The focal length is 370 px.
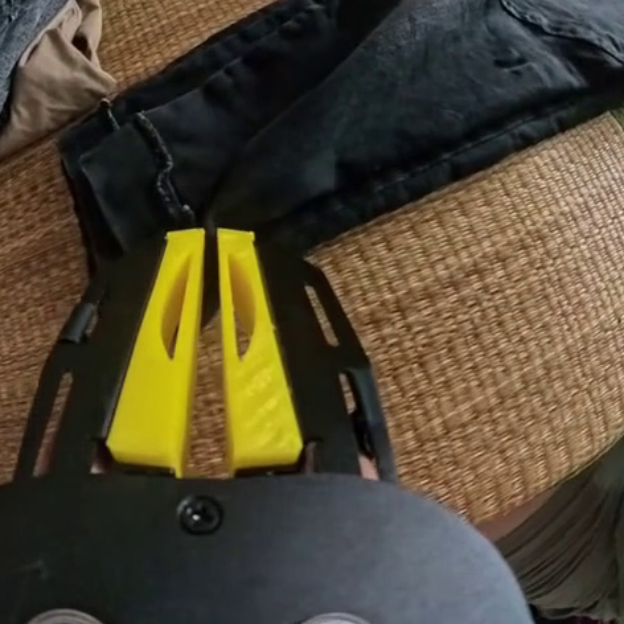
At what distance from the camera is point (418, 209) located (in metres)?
0.327

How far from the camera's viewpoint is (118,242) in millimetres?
305

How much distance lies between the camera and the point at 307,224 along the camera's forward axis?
31.3 centimetres

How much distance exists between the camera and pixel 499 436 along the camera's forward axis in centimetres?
31.2

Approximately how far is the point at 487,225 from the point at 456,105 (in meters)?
0.120

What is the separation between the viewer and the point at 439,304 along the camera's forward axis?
0.322 meters

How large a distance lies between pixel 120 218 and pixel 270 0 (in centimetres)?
32.2

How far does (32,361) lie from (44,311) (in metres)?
0.056

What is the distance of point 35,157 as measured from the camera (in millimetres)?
327

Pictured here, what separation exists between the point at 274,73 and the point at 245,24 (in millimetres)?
85

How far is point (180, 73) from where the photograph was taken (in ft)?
1.042

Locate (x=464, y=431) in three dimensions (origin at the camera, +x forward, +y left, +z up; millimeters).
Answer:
(313, -134, -105)

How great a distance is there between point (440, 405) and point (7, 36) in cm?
57.3

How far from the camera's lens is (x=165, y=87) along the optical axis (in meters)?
0.316

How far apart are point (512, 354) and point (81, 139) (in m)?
0.474

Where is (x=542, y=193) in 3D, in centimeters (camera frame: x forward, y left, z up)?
(33.1, -23.6, 10.1)

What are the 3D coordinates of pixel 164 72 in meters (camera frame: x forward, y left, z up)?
(0.319, 0.149, 0.255)

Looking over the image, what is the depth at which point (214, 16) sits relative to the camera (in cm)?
34.2
